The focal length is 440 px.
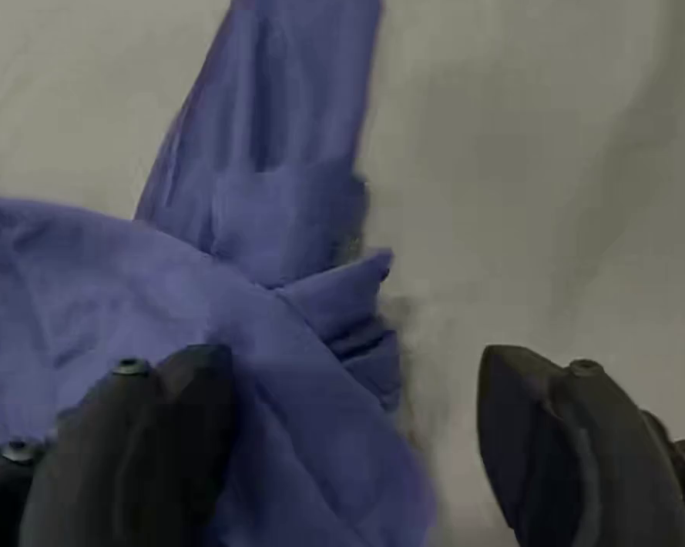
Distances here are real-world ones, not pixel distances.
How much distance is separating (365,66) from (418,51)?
2.8 centimetres

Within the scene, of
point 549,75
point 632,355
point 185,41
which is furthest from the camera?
point 185,41

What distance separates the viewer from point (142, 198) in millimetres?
221

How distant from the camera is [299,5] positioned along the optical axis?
0.729 ft

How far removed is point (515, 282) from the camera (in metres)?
0.152

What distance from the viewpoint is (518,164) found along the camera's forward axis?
0.162 m

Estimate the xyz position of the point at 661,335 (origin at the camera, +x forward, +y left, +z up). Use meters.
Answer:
(0.132, -0.112, -0.030)

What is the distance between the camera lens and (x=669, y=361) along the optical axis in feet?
0.422

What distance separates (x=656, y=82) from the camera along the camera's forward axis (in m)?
0.151

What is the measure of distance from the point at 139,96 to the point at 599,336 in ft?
0.875

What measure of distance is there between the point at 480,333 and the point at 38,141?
29.9cm

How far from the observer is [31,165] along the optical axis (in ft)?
0.805

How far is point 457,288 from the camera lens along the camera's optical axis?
0.157 meters

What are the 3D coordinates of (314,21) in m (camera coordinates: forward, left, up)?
(0.222, 0.017, 0.144)

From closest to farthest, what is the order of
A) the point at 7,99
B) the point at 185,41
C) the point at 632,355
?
the point at 632,355
the point at 185,41
the point at 7,99

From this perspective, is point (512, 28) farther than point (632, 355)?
Yes

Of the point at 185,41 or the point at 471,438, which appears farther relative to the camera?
the point at 185,41

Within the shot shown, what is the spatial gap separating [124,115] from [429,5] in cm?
18.9

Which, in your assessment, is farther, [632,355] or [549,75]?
[549,75]

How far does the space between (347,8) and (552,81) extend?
0.121m

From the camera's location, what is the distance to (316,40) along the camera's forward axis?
22.2cm

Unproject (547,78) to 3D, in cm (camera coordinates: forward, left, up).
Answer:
(16.6, -9.2, 8.2)
